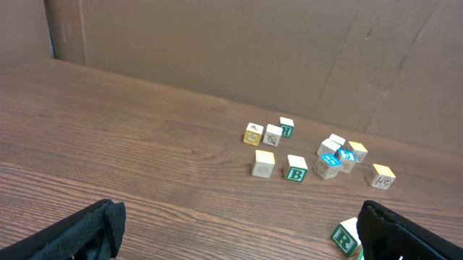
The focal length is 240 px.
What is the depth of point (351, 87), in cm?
58.5
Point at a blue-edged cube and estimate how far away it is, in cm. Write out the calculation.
Pixel: (327, 167)
Edges: (319, 158), (336, 175)
Apparent size = √((336 − 319)² + (175 − 158)²) = 24 px
Physical size ≈ 4.3 cm
Distance from the camera = focal length × physical size ÷ apparent size = 240 × 4.3 ÷ 24 = 43.0 cm
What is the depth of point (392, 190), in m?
0.431
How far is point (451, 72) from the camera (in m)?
0.537
